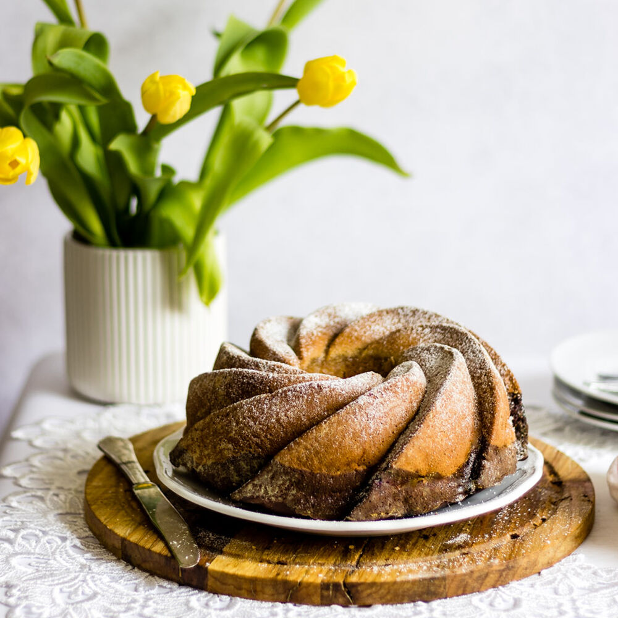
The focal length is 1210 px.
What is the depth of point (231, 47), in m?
1.081
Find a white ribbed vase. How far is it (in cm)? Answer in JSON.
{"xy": [137, 322], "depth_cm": 109.3}
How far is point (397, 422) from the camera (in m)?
0.779
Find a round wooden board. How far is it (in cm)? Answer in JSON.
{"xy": [351, 557], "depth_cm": 75.5}
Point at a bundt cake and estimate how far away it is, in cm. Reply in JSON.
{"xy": [355, 414], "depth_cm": 76.8}
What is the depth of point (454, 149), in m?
1.438
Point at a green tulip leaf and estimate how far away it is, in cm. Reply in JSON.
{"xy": [310, 149], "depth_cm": 110.7}
